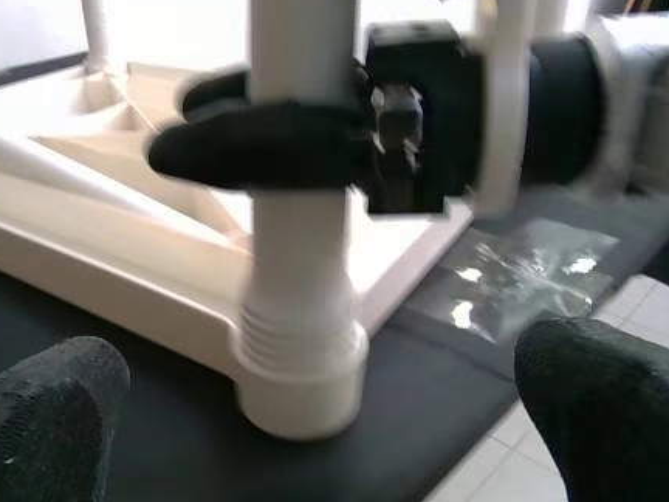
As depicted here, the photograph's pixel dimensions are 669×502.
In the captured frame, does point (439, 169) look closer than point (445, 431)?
Yes

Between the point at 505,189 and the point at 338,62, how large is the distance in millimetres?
65

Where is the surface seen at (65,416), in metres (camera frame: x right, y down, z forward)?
(-0.032, 0.020, 0.074)

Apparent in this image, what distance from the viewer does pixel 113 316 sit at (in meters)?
0.303

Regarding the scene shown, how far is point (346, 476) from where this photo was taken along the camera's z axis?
241 millimetres

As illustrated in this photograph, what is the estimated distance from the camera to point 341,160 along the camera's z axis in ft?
0.612

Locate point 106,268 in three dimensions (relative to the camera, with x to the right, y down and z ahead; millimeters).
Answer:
(-107, 8, 291)

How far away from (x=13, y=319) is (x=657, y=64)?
29.6 cm

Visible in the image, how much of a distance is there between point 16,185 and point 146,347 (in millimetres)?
163

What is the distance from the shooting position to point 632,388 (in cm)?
7.6

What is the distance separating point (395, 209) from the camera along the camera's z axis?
20.7cm

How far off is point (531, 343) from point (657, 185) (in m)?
0.138

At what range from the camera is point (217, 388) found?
0.276 meters

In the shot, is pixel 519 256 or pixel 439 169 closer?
pixel 439 169

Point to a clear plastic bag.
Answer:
(522, 270)

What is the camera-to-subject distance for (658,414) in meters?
0.072

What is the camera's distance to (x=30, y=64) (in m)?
0.769

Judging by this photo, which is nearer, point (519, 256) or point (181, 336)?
point (181, 336)
